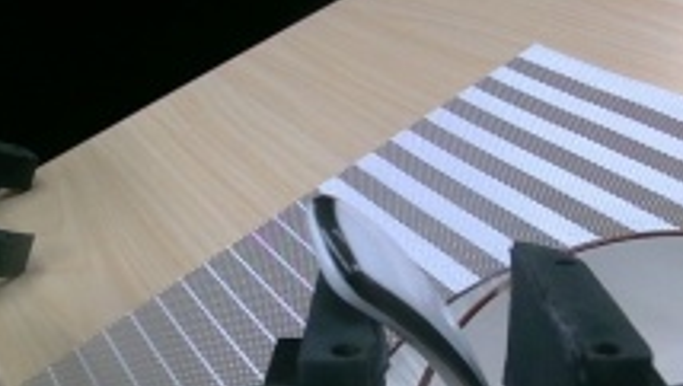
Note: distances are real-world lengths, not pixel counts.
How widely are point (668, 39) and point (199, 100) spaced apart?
10.43 inches

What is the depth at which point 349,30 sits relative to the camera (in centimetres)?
44.9

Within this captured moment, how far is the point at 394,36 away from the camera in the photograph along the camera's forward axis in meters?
0.428

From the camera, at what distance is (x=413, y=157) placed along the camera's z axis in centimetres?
33.2

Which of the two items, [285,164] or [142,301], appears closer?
[142,301]

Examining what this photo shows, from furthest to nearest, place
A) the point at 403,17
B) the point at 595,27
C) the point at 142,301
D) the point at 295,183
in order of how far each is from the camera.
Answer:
the point at 403,17 → the point at 595,27 → the point at 295,183 → the point at 142,301

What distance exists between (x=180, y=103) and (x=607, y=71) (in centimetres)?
24.5

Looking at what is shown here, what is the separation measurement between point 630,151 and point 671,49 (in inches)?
3.33

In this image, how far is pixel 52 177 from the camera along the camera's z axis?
1.326 feet

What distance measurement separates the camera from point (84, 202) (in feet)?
1.237

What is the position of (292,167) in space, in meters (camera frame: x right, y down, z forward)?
(-0.024, -0.012, 0.351)

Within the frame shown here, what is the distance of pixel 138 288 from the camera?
311mm

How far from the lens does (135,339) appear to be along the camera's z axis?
0.942ft

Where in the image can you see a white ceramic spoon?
(416, 314)

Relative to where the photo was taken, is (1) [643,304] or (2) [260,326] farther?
(2) [260,326]

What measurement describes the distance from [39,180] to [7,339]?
0.123 meters

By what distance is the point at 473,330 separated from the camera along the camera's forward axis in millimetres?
158

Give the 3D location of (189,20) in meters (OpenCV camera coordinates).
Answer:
(-0.260, -0.297, 1.255)
